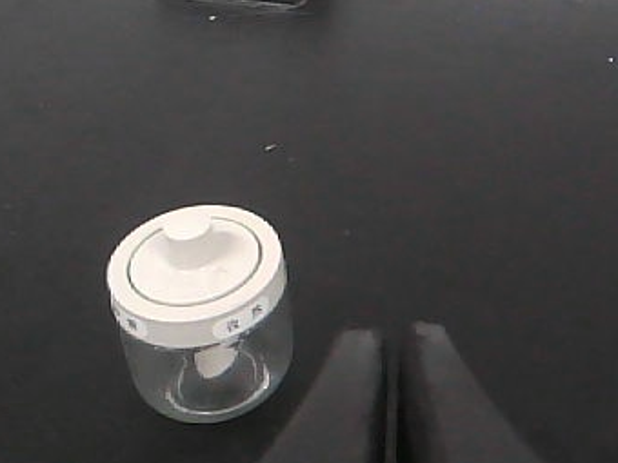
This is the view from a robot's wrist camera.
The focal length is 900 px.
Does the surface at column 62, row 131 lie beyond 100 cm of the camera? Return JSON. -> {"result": false}
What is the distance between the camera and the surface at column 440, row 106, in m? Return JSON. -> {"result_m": 0.655}
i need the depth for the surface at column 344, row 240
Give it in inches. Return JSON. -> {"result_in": 21.5}
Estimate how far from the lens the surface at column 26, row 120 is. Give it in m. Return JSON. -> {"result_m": 0.681}
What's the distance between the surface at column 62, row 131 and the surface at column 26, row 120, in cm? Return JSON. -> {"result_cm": 3.5}
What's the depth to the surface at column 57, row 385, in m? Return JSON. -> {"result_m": 0.479}
